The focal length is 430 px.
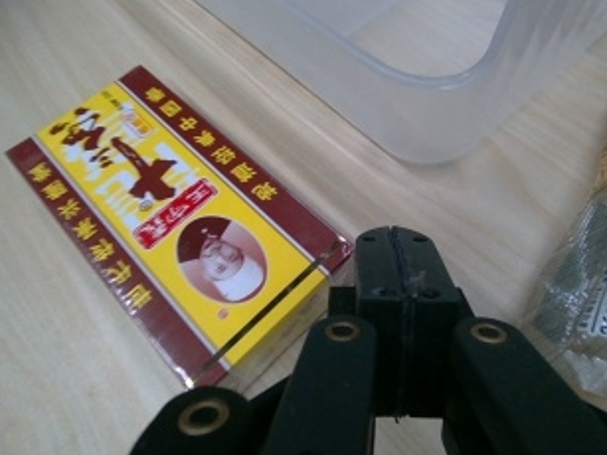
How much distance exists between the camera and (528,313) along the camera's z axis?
0.418ft

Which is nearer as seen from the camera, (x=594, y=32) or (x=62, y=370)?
(x=62, y=370)

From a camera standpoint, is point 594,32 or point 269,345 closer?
point 269,345

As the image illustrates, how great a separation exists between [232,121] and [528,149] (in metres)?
0.12

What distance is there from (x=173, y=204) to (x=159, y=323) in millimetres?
39

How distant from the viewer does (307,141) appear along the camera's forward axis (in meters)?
0.18

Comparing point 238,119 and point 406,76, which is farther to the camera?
point 238,119

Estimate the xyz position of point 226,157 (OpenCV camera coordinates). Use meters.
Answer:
(-0.025, -0.024, 0.148)

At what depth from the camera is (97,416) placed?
14.0cm

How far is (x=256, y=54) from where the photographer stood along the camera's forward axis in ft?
0.67

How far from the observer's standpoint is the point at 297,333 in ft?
0.43

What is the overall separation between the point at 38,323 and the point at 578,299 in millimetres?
178

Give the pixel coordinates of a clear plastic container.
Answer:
(424, 90)

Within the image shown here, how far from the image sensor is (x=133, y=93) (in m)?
0.17

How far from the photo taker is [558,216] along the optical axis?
5.63 inches

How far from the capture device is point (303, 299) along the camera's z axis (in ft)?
0.40

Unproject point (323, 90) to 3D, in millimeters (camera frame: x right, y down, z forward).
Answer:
(8, -53, 168)

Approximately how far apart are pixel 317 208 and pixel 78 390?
0.323 feet
